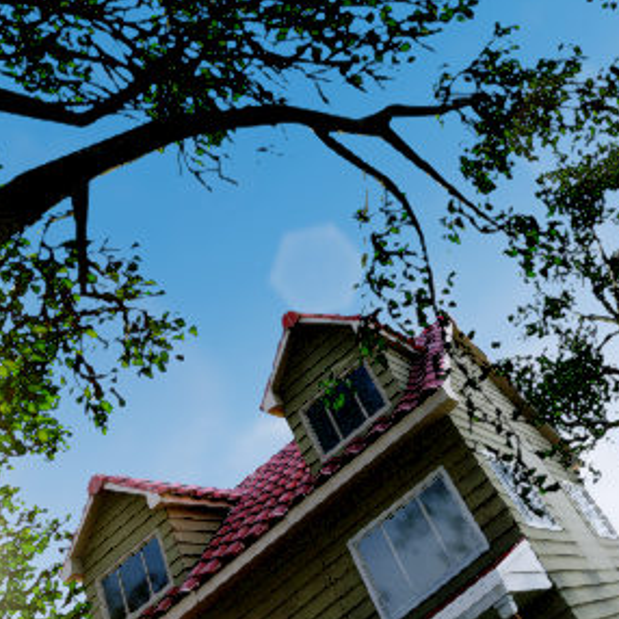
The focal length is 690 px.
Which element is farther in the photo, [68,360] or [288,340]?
[288,340]

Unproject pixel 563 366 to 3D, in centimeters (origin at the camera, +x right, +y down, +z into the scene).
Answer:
(785, 174, 2065)

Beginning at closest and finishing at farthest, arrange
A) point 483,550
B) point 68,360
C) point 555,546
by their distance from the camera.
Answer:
point 68,360 < point 483,550 < point 555,546

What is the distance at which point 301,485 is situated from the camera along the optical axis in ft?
40.4

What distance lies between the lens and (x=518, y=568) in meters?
9.05

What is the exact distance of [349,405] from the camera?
12.6 metres

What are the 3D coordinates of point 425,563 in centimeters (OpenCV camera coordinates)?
(185, 378, 1099)

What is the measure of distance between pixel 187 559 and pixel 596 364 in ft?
47.4

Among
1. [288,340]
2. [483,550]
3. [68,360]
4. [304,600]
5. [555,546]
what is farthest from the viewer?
[288,340]

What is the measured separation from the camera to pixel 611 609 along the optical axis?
11290 mm

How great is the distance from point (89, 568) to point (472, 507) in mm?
7756

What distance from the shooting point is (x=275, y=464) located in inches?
647

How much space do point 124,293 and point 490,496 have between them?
6060 millimetres

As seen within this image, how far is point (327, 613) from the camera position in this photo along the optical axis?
1164cm

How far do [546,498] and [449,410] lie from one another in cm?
330

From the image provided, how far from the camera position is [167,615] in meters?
12.7

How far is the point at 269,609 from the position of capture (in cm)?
1224

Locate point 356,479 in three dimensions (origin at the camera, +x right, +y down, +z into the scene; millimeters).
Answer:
(852, 2668, 11694)

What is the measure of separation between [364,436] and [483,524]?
2.51 metres

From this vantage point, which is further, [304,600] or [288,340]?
[288,340]

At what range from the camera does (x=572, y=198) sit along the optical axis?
57.2 ft

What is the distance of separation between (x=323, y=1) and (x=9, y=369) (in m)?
19.8

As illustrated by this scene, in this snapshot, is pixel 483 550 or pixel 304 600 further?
pixel 304 600
